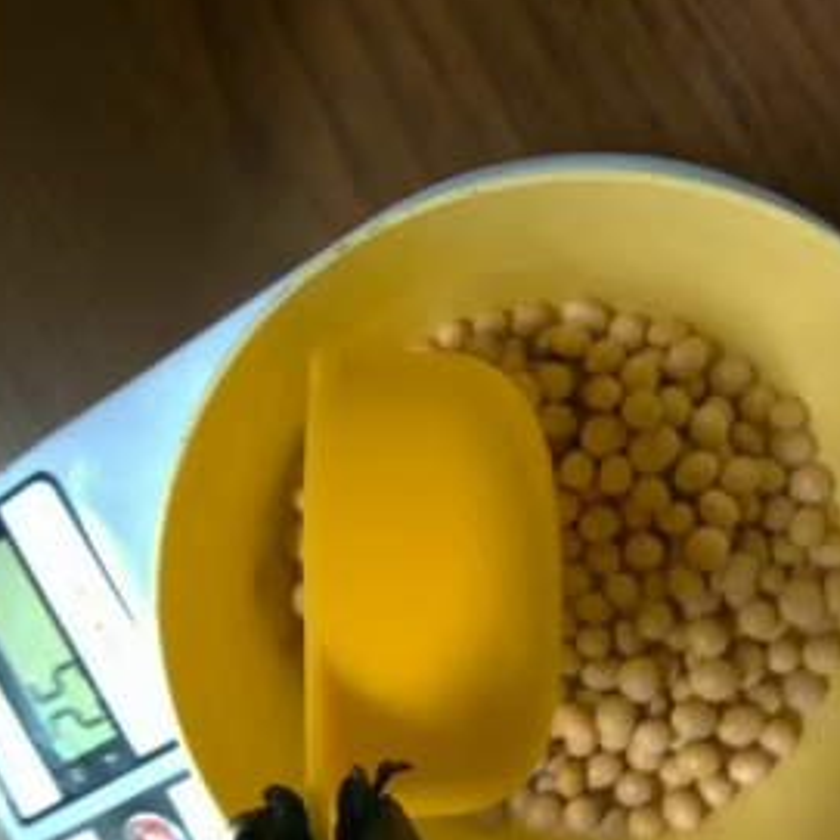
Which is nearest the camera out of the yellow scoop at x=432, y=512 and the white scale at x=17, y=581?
yellow scoop

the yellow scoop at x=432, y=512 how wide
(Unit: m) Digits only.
0.029

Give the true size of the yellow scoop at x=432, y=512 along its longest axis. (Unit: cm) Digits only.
5.4

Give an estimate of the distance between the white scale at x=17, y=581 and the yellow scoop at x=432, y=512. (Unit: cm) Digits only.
14.2

